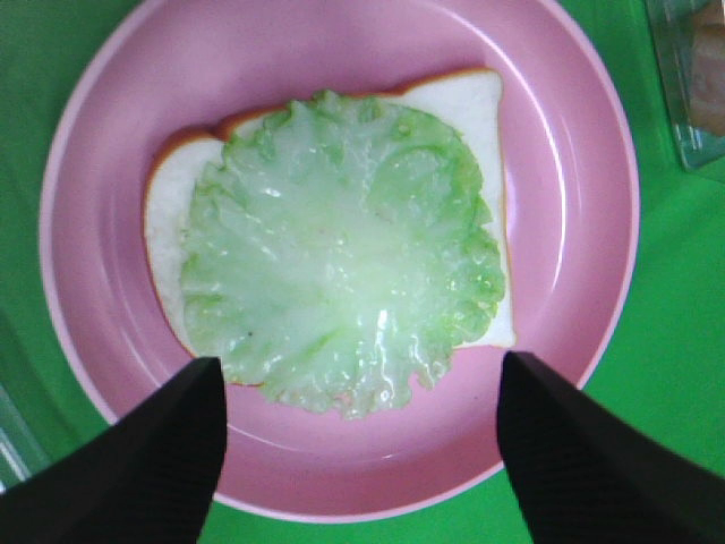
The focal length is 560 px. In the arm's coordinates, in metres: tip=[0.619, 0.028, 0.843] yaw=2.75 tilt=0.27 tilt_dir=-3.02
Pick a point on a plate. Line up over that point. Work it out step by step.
Plate: at (189, 62)
Going straight down, the gripper lands at: (302, 287)
Error right in the image ≈ -0.034 m
Error up in the image ≈ 0.074 m
Image right, in the arm's axes = (cos(yaw), sin(yaw)) = (cos(2.75), sin(2.75)) = (-0.924, 0.382)
Image up, in the arm's axes = (-sin(yaw), cos(yaw)) = (-0.382, -0.924)
Move = error right × image right + error up × image up = -0.034 × (-0.924, 0.382) + 0.074 × (-0.382, -0.924) = (0.003, -0.081) m
Target = tip + move = (0.619, 0.028) + (0.003, -0.081) = (0.622, -0.053) m
Length of the move = √(0.003² + (-0.081)²) = 0.081 m
Lined up before the move (within 0.02 m)? 0.081 ≥ 0.02, so no
